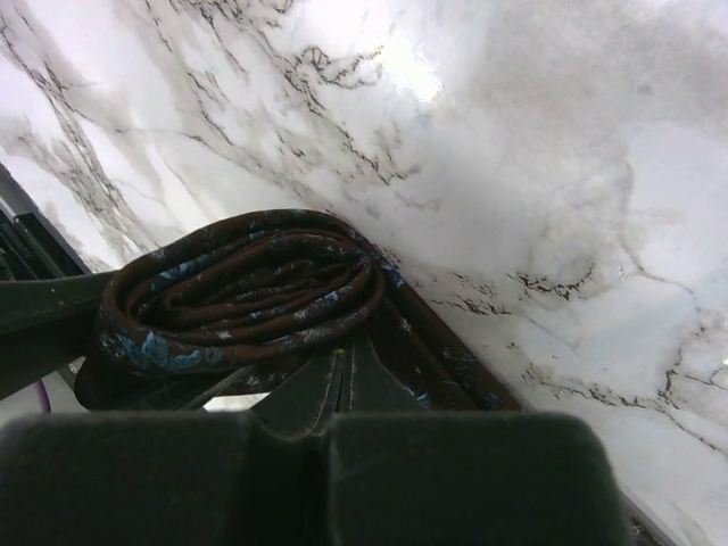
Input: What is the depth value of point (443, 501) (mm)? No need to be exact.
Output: Point (443, 501) sits about 30 millimeters away.
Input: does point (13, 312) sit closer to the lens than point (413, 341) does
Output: yep
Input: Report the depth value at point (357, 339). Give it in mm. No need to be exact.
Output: Its depth is about 125 millimeters.
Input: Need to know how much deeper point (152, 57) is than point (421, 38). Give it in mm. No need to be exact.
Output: Roughly 56 millimeters.
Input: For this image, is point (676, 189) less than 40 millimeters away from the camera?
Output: nope
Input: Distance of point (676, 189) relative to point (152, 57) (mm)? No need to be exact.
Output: It comes to 174 millimeters.
